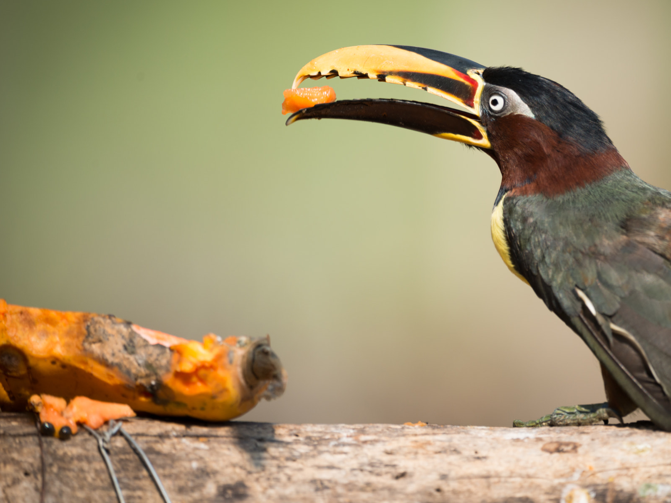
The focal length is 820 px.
**I need the actual distance from the orange fruit piece in beak at 306,98 to the point at 626,283, not the on-screen one. Answer in mm. Answer in a sentence.**
I'd say 186mm.

**Estimate the distance that separates the point at 481,82 and the point at 29,326. Answer in mm. Tell me briefly.**
Around 231mm.

**The point at 626,283 and the orange fruit piece in beak: which is further from the camera? Answer in a sentence.**
The orange fruit piece in beak is deeper.

**More than 140mm between the camera and the point at 29,326? Answer yes or no.**
yes

**Looking at this photo, what's the depth of the point at 507,129 in mm? Tell me briefly.**
Somewhere near 405mm.

**Can you tell how far the point at 481,82 is from the camera in mm? Tell me briefly.**
413mm.

